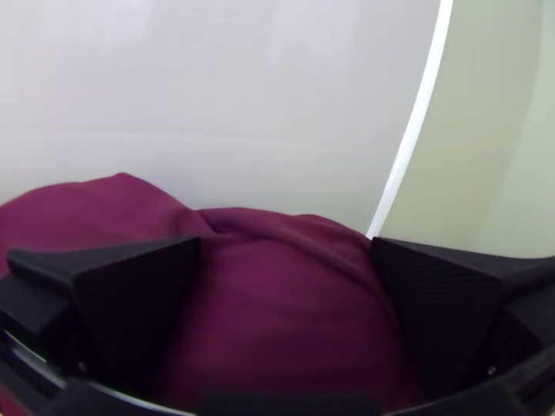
The surface at x=222, y=200 lies at roughly 0.362 metres from the camera.
Between the surface at x=119, y=104 and the surface at x=388, y=59, the one lying at greater depth is the surface at x=388, y=59.
Comparing the surface at x=198, y=276 and the surface at x=465, y=225, the more distant object is the surface at x=465, y=225.
The range from the camera to the surface at x=383, y=289 is 0.091 metres.
The camera sees the surface at x=391, y=304 at a depth of 0.086 metres.
The estimated distance from the surface at x=465, y=225 to the surface at x=388, y=59 is 0.728 metres.
